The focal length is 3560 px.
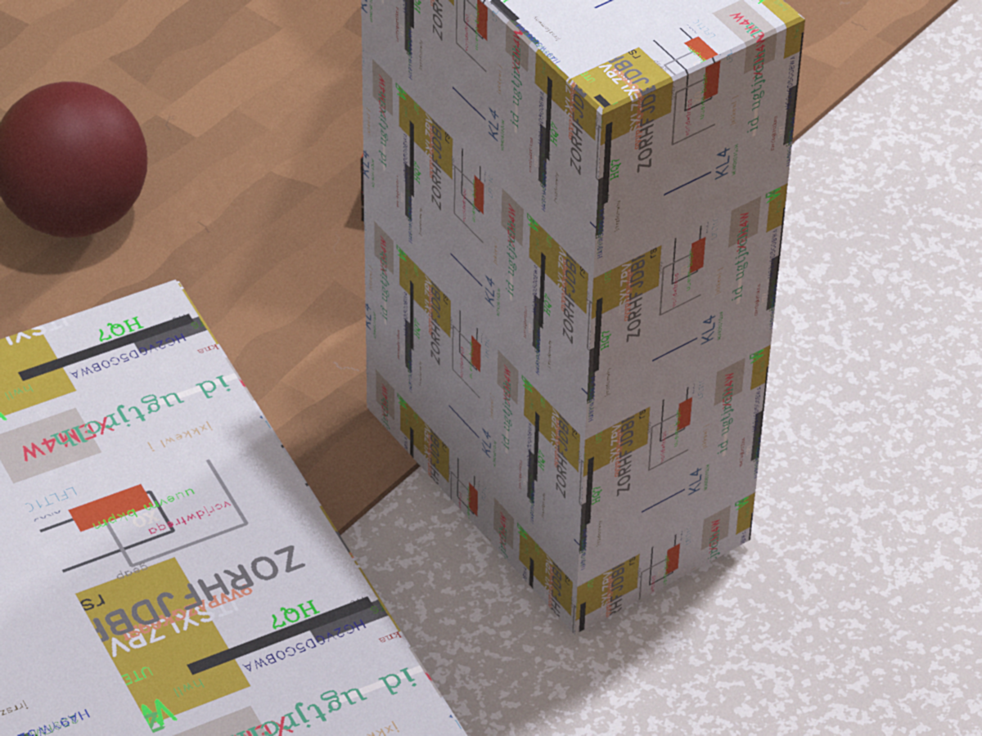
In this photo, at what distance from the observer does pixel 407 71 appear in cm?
86.4

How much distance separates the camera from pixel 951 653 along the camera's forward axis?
0.923 m

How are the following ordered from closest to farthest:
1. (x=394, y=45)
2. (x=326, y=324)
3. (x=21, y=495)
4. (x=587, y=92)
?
(x=587, y=92) → (x=394, y=45) → (x=21, y=495) → (x=326, y=324)

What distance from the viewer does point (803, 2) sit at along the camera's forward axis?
109.6cm

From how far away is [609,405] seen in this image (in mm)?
863

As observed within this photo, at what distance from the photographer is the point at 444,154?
2.840 feet

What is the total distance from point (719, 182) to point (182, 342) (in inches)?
7.71

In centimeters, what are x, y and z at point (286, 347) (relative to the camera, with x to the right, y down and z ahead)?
(-5.7, -0.6, 99.1)

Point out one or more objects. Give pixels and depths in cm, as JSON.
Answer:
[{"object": "ball", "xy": [70, 159], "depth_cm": 98.8}]

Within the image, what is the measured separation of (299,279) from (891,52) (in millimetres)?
202

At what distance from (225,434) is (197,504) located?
2.5cm

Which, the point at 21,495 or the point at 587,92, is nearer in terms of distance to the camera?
the point at 587,92

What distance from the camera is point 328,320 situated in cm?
99.9

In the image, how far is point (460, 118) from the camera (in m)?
0.850

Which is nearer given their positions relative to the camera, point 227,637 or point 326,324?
point 227,637

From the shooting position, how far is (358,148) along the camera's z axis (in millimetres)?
1048

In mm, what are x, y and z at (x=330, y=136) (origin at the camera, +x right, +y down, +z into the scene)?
(-47, -68, 1051)
